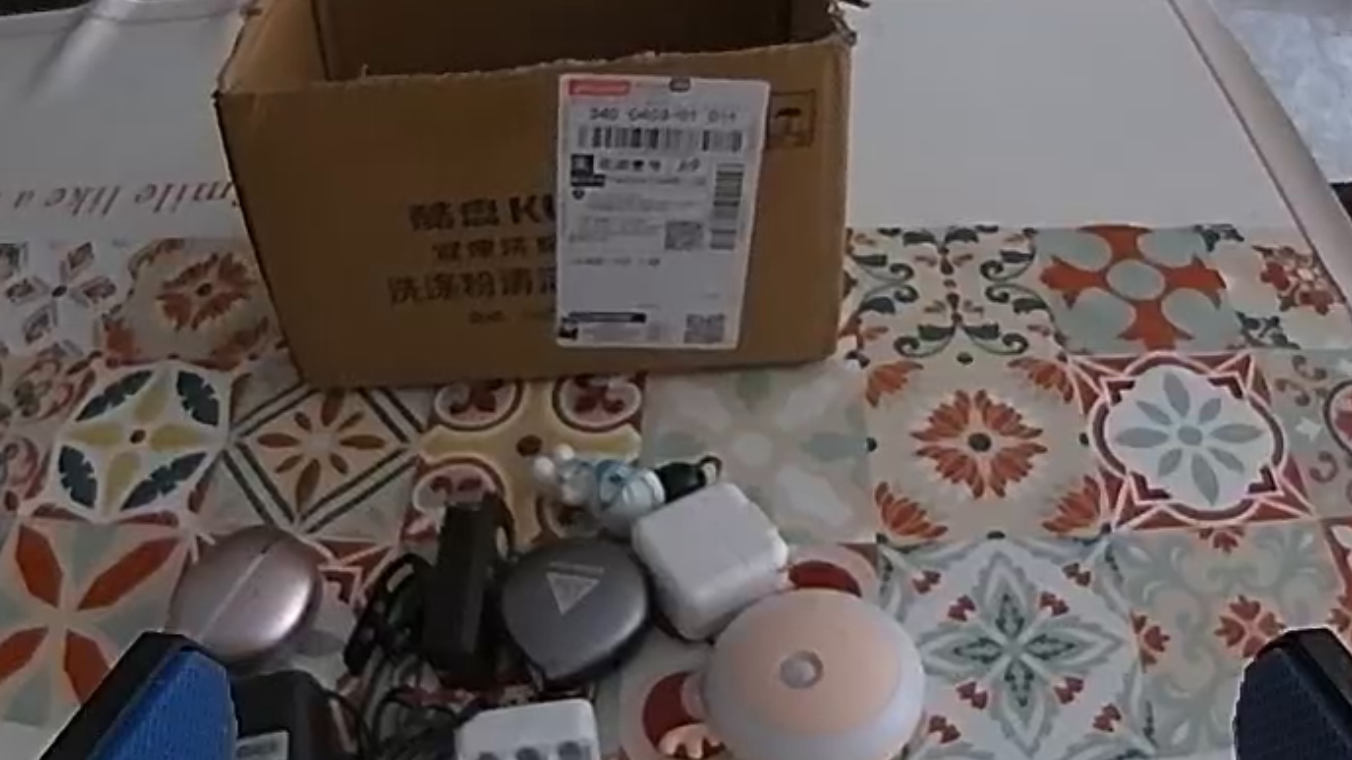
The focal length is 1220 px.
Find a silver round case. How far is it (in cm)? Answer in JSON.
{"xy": [256, 588], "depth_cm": 40.1}
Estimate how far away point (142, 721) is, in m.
0.091
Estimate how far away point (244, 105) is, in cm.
41.1
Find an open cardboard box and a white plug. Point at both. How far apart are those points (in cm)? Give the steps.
Open cardboard box: at (541, 165), depth ≈ 44.2 cm
White plug: at (708, 568), depth ≈ 40.7 cm
Offset in the image plane ≈ 15.4 cm
Depth offset = 44.2 - 40.7 = 3.5 cm
Total distance = sqrt(offset in the image plane^2 + depth offset^2) = sqrt(15.4^2 + 3.5^2) = 15.8 cm
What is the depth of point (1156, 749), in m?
0.376
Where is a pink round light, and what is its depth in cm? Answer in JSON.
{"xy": [816, 686], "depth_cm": 36.7}
